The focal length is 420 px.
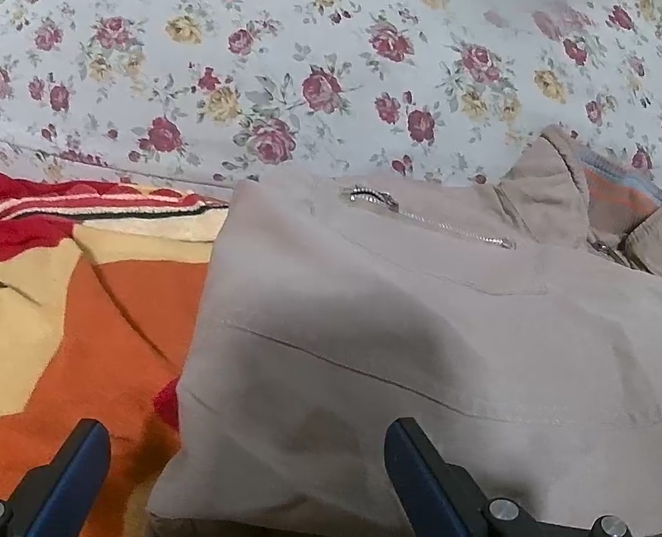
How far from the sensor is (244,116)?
26.4cm

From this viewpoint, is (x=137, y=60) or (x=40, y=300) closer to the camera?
(x=40, y=300)

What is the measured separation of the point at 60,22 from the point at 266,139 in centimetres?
20.1

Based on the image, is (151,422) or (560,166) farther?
(560,166)

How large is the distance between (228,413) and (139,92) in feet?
0.798

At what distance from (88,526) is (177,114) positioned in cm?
25.2

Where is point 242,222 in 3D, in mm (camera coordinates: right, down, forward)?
(-41, -22, 197)

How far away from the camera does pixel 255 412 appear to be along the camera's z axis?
0.117 m

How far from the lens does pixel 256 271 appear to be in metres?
0.168

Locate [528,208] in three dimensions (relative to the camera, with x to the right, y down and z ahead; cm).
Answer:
(13.2, -4.2, 25.7)

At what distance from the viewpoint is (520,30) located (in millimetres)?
256

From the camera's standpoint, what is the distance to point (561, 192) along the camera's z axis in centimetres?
25.2

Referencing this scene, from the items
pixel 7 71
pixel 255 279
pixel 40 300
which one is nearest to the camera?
pixel 255 279

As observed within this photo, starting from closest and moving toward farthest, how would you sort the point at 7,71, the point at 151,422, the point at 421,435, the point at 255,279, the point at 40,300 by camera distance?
the point at 421,435, the point at 151,422, the point at 255,279, the point at 40,300, the point at 7,71

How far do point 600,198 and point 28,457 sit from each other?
14.69 inches

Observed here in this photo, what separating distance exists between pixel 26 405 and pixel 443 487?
16.3 cm

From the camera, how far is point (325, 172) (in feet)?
0.911

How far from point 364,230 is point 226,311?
0.094 m

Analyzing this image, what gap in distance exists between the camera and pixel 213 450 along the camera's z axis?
4.06 inches

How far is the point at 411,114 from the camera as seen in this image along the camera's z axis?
0.265 meters

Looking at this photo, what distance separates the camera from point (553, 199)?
0.832ft

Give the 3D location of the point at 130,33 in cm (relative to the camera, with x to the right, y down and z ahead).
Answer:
(-13.4, -17.7, 24.9)

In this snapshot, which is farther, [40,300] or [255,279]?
[40,300]
